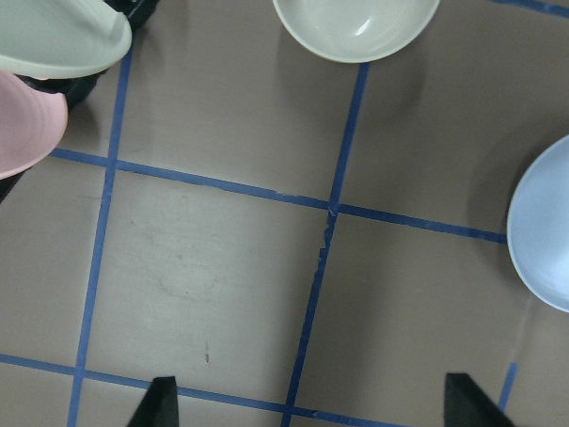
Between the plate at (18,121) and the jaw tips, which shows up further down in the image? The jaw tips are further down in the image.
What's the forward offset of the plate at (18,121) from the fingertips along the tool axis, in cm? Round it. 27 cm along the approach axis.
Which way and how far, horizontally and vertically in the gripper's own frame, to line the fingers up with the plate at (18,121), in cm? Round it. The gripper should go 26 cm left and 13 cm up.
